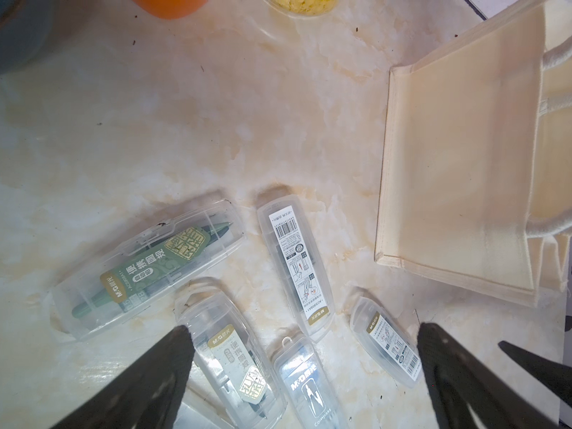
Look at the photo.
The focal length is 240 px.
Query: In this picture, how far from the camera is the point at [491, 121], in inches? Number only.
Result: 7.9
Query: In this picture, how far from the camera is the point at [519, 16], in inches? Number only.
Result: 7.0
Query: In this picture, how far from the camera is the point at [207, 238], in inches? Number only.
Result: 7.8
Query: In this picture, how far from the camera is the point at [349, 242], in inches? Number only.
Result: 10.8
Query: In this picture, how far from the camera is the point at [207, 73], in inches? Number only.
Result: 8.4
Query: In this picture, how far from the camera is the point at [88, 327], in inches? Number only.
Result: 6.8
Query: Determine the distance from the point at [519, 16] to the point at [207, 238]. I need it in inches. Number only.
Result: 12.1
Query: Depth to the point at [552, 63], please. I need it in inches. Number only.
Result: 6.6
